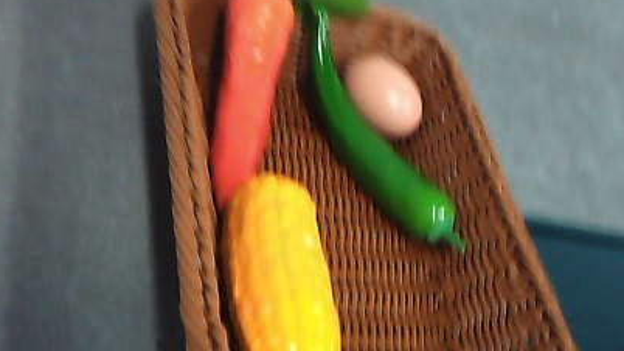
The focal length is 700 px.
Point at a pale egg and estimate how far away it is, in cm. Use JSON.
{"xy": [382, 95], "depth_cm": 44.3}
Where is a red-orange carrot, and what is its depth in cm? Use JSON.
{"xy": [247, 87], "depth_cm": 37.4}
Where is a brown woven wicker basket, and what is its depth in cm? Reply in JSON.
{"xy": [516, 312], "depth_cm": 39.0}
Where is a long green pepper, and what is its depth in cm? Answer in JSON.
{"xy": [370, 151], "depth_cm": 42.1}
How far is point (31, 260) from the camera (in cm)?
32.0
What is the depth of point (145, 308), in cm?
33.3
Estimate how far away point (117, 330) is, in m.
0.321
